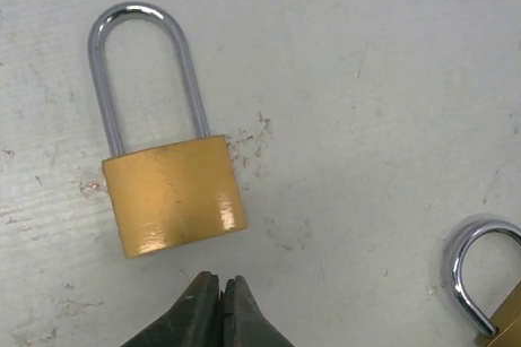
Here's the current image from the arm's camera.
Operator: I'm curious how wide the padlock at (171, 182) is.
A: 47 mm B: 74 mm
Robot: A
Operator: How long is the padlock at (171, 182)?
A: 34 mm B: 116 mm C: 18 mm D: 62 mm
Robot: B
